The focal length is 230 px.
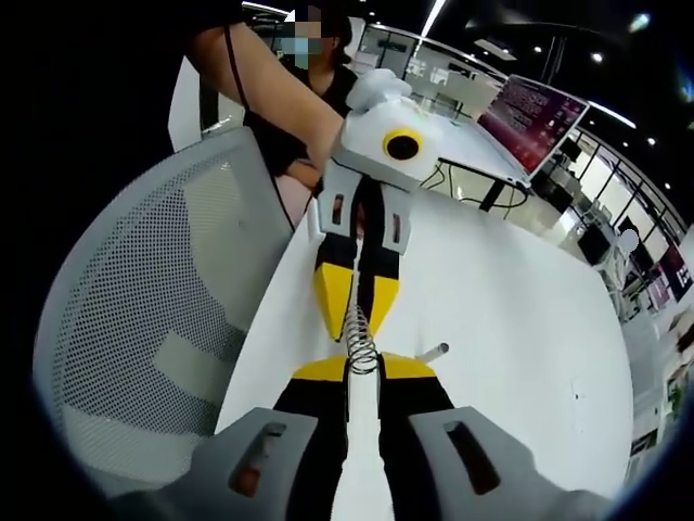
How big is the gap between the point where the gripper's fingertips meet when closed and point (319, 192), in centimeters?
12.1

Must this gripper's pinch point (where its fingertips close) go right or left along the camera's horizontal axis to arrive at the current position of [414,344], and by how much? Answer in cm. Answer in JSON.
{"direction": "right", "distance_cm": 6.8}

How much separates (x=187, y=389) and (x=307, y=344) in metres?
0.15

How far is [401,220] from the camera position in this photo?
182 millimetres

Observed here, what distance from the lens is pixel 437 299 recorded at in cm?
31.9

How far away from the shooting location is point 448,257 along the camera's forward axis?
1.260 ft

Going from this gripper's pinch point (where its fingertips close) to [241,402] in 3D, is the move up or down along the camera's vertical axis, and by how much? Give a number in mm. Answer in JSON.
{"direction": "down", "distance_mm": 82}

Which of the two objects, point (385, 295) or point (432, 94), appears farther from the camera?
point (432, 94)

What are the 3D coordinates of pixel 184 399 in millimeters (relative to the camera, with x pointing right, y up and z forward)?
(-175, -145, 151)

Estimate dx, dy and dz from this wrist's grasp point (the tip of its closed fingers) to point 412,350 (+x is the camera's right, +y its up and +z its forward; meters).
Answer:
(0.064, -0.049, 0.132)

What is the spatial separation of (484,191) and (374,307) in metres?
2.89

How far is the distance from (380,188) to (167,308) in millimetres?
221

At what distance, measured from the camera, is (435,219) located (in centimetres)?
45.5

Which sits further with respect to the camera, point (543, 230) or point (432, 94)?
point (432, 94)

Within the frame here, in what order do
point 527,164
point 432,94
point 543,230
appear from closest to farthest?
point 527,164 → point 543,230 → point 432,94

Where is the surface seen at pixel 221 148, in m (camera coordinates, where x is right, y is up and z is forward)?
(-0.142, 0.117, 0.193)

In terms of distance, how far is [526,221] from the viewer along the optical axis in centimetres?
251.4

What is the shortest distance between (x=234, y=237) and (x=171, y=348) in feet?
0.47

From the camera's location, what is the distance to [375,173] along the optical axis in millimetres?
168

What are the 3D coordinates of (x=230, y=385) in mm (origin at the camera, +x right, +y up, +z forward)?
(-130, -131, 185)

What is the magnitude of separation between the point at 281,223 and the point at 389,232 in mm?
199

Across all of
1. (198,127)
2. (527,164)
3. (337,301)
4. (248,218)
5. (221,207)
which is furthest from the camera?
(198,127)

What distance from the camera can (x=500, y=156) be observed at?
1.386 feet

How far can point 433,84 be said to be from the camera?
13.066 ft

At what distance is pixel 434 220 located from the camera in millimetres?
451

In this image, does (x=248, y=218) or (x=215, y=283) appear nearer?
(x=215, y=283)

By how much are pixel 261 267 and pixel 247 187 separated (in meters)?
0.10
